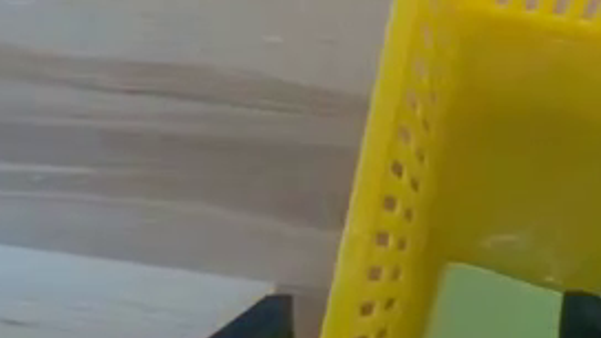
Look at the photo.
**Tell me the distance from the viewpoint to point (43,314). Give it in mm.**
I'd say 201 mm.

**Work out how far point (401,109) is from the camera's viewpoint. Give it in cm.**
Somewhere near 13.5 cm.

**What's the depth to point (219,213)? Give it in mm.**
It's roughly 198 mm from the lens.

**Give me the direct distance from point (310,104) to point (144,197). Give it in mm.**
Estimated: 52 mm.

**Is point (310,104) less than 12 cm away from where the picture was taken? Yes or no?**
no

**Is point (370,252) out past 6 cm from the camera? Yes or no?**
yes

